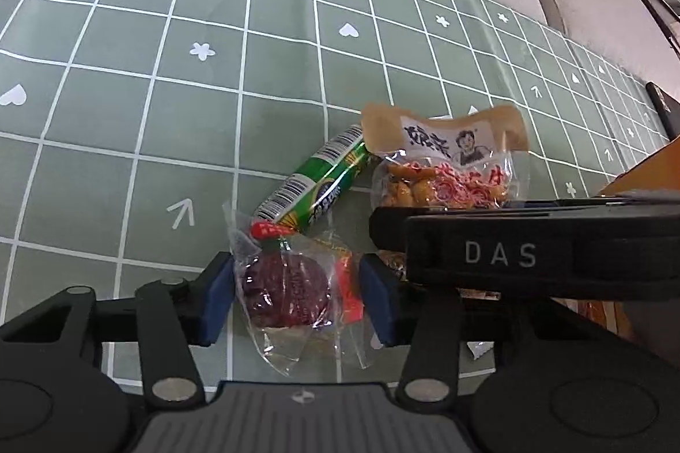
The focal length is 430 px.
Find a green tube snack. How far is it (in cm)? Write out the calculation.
Pixel: (318, 190)
Opposite edges: (299, 165), (334, 201)
Size in pixels = √((334 - 299)² + (201 - 165)²) = 50 px
Physical size ≈ 2.3 cm
Distance from the camera = focal length · physical size / size in pixels = 430 · 2.3 / 50 = 19.8 cm
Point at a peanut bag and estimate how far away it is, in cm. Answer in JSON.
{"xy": [450, 158], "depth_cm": 21.1}
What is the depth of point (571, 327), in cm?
7.4
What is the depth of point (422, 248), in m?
0.101
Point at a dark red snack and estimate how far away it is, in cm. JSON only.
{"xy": [289, 291], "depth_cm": 13.8}
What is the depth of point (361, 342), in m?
0.180
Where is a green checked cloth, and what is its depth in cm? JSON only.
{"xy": [70, 78], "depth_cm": 19.5}
